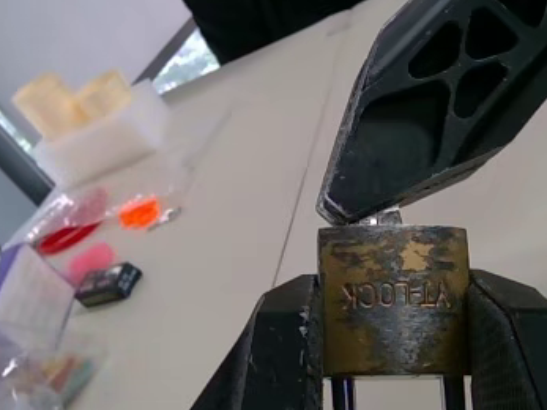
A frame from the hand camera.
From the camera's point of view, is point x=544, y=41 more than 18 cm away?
No
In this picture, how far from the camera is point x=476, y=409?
~8.5 cm
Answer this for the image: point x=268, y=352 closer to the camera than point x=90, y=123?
Yes
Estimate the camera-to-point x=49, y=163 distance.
~71.2 cm
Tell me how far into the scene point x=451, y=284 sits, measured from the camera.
~9.4 cm
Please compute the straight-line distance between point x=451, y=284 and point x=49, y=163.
~67.8 cm
